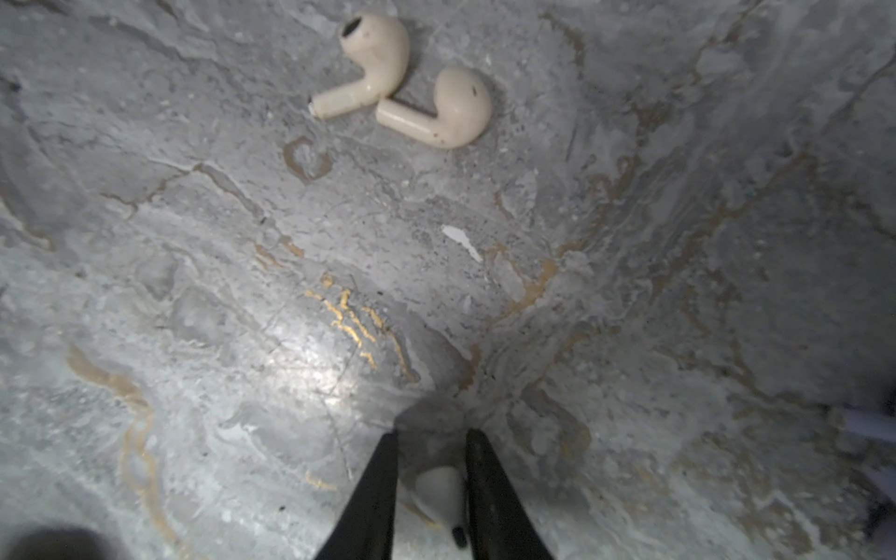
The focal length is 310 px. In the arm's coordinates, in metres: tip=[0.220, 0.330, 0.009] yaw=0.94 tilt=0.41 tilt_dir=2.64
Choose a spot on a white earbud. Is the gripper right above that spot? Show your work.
White earbud: pixel (439, 493)
Where the gripper would land: (428, 443)
Offset right in the picture ≈ 0.004 m
Offset up in the picture ≈ -0.011 m
Picture right, in the arm's axes = (cos(yaw), sin(yaw)) = (cos(0.94), sin(0.94)) = (0.590, 0.808)
Picture up, in the arm's axes = (-sin(yaw), cos(yaw)) = (-0.808, 0.590)
Move = offset right × picture right + offset up × picture up = 0.004 × (0.590, 0.808) + (-0.011) × (-0.808, 0.590) = (0.011, -0.003) m
Goal = tip + move = (0.220, 0.330) + (0.011, -0.003) = (0.231, 0.327) m
Distance to move = √(0.011² + (-0.003)²) = 0.011 m
Lined up (within 0.02 m)? 0.011 < 0.02, so yes
